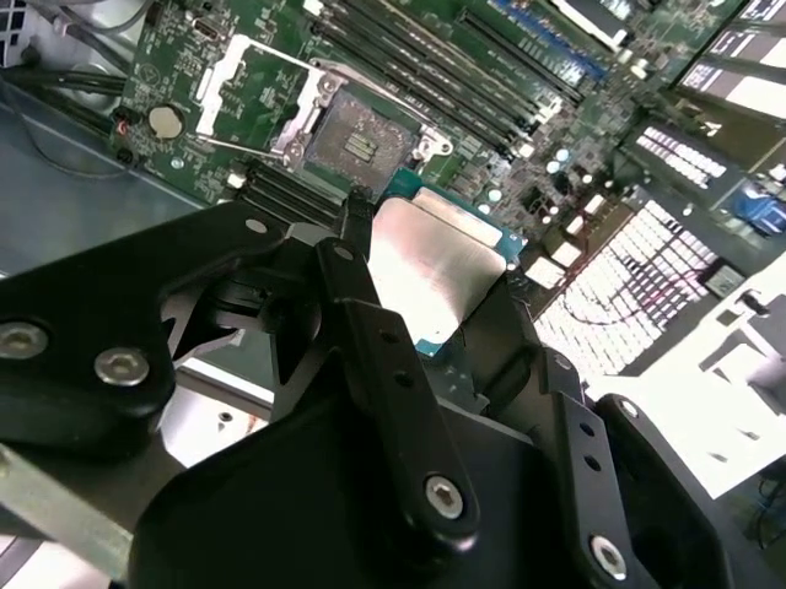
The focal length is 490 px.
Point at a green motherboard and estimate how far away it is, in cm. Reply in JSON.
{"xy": [464, 92], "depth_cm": 29.8}
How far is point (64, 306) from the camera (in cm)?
6.7
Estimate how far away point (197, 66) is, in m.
0.294
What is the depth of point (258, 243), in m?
0.100
